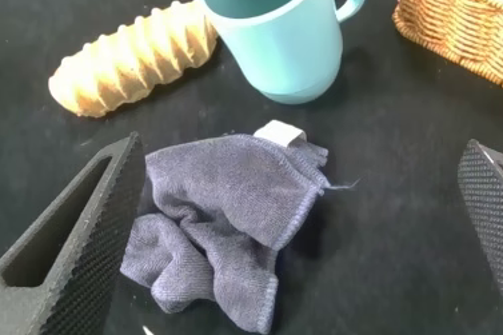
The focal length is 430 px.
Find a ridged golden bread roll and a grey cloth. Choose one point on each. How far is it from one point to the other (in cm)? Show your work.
Ridged golden bread roll: at (136, 58), depth ≈ 34.0 cm
Grey cloth: at (235, 187), depth ≈ 24.2 cm
Gap across the image ≈ 13.0 cm
Depth gap = 34.0 - 24.2 = 9.8 cm
Straight-line distance = sqrt(gap across the image^2 + depth gap^2) = sqrt(13.0^2 + 9.8^2) = 16.3 cm
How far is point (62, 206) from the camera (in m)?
0.095
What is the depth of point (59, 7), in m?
0.450
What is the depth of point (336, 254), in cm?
26.5
